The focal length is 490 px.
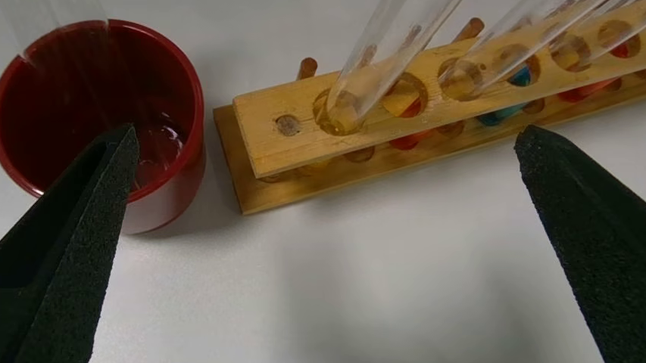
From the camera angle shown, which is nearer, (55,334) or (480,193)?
(55,334)

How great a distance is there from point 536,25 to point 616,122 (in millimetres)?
204

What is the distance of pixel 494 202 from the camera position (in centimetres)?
30.3

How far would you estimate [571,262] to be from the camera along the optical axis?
0.343 ft

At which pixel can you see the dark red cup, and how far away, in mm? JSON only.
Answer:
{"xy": [99, 113], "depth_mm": 231}

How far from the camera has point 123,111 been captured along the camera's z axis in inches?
9.42

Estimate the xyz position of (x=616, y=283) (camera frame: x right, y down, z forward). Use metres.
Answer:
(0.051, 0.018, 0.090)

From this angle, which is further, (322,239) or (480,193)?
(480,193)

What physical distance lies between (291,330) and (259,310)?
0.020 meters

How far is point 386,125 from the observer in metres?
0.208

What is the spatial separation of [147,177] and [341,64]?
139mm

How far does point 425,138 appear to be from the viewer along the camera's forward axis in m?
0.292

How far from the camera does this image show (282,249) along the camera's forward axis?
0.273m

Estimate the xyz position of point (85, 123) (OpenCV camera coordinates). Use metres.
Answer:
(-0.116, -0.028, 0.229)

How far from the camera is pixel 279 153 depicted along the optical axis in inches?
7.70

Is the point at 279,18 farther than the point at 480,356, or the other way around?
the point at 279,18

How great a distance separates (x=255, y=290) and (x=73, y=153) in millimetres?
117

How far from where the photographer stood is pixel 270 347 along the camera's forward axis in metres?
0.258
